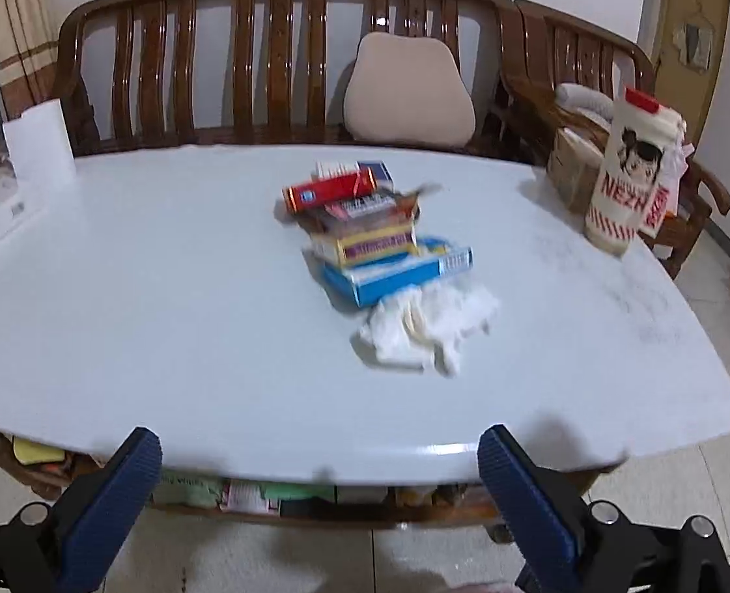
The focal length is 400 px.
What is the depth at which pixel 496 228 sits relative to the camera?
1.410 feet

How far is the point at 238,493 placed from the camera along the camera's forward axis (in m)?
0.484

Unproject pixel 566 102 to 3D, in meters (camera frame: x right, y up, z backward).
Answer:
(0.720, 0.678, -1.155)

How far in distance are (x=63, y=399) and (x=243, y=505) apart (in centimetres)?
33.8

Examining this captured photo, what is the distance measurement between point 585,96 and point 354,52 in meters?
0.855

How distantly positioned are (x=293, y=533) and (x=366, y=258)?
1.860ft

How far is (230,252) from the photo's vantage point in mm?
356

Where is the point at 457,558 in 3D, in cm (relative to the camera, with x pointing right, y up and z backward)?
(18.5, -47.5, -60.9)

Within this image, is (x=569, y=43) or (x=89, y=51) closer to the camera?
(x=89, y=51)

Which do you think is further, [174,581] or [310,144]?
[310,144]

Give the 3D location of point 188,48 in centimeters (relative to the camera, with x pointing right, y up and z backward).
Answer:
(-59.0, 89.3, -111.3)

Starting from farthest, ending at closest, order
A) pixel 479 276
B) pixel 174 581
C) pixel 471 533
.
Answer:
pixel 471 533
pixel 174 581
pixel 479 276

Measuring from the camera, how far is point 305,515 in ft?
1.580

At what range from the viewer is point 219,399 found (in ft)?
0.795

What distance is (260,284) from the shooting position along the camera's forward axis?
12.85 inches

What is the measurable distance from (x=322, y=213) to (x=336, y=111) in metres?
1.098

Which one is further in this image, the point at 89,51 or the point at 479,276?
the point at 89,51

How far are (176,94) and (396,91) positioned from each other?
76.3 cm

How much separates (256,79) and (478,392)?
132.0 cm

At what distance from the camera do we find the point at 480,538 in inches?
25.17

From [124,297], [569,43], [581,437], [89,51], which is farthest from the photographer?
[569,43]

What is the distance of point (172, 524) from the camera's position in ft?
1.929

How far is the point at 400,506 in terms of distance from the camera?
0.513 meters
